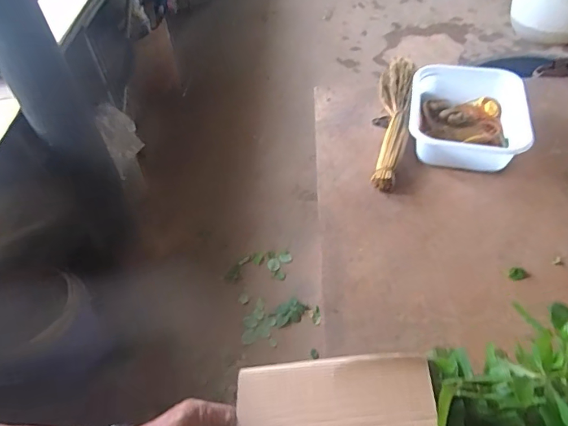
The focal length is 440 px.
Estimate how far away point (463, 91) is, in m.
0.950
